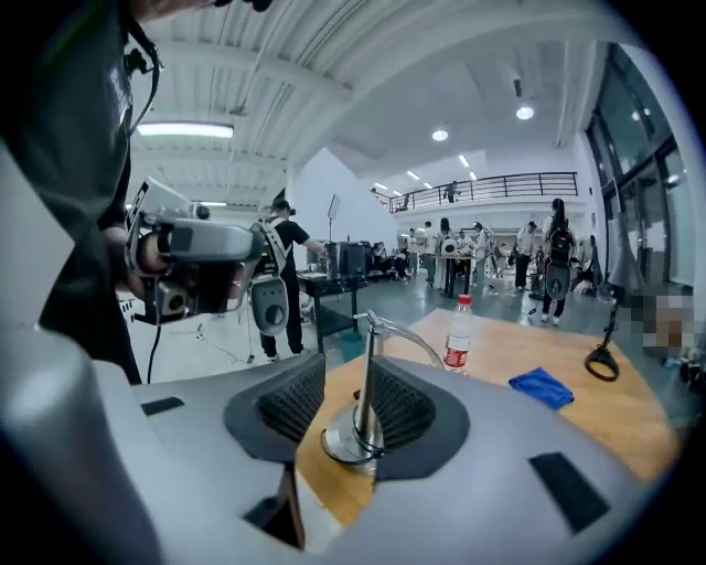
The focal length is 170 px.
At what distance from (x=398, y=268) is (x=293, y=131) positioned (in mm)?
3662

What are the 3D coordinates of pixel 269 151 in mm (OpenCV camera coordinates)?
(-1324, -2057, 2163)

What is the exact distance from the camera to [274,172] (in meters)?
2.734

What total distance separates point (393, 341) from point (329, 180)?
10.652 ft

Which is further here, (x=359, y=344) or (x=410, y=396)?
(x=359, y=344)

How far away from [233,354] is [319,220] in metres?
2.462

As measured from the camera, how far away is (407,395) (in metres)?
0.062

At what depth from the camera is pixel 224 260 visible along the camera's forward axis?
0.363 feet

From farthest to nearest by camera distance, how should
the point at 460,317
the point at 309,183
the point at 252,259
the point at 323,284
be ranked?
1. the point at 309,183
2. the point at 323,284
3. the point at 460,317
4. the point at 252,259

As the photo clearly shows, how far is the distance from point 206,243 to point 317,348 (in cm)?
182.9

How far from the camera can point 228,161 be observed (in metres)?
1.937

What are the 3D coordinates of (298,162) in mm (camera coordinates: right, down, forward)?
(-853, -1863, 2306)

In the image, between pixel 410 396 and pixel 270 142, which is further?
pixel 270 142

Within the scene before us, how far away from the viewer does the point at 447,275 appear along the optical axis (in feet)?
9.370

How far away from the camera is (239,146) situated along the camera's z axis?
1.827 m

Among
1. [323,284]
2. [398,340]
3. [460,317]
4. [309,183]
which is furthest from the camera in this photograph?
[309,183]

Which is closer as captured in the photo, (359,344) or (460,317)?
(460,317)

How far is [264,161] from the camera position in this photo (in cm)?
228.1

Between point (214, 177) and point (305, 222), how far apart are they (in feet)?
7.481

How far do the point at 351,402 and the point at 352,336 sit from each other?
52.77 inches

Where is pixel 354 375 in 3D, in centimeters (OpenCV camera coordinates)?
(0.9, 27.3, 42.9)

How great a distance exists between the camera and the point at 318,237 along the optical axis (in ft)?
9.594

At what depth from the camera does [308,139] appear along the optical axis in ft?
6.035
